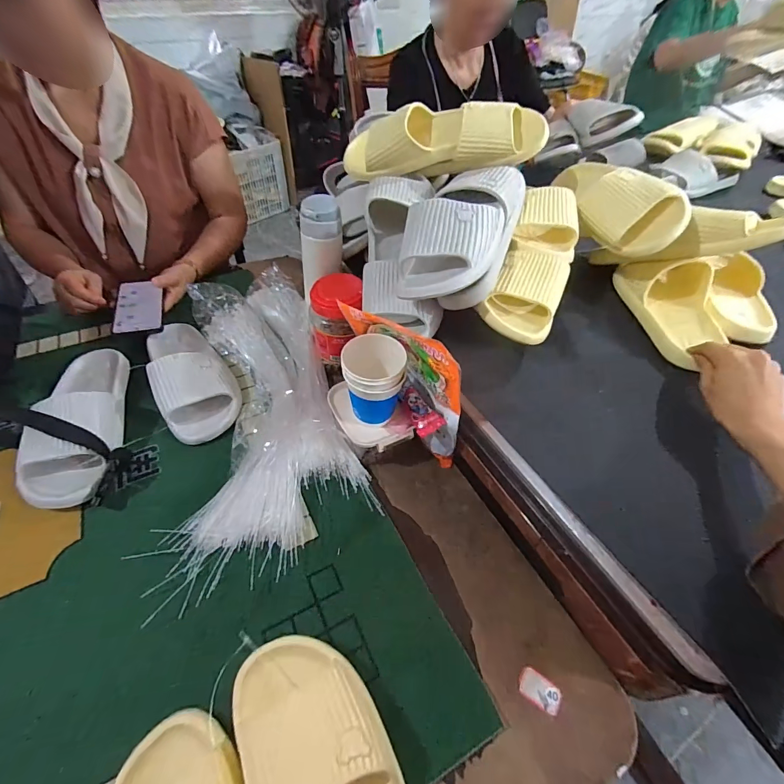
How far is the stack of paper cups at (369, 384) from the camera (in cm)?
45.8
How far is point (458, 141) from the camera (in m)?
0.549
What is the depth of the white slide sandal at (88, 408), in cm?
52.6
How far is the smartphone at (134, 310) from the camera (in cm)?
66.6
